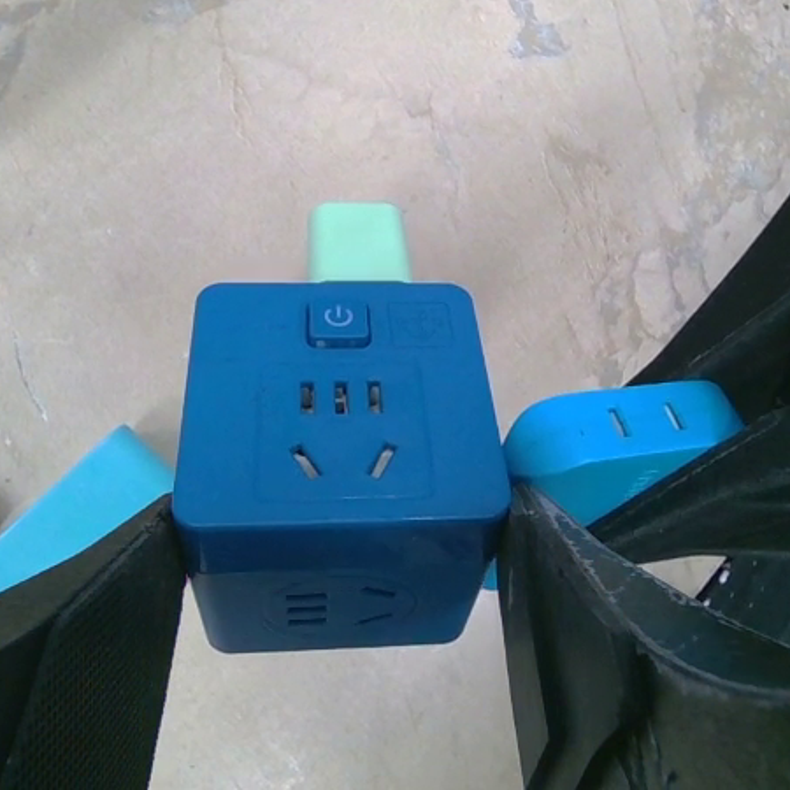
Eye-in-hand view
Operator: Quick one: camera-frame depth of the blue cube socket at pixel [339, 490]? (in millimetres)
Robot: 131 millimeters
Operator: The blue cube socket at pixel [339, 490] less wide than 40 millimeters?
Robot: no
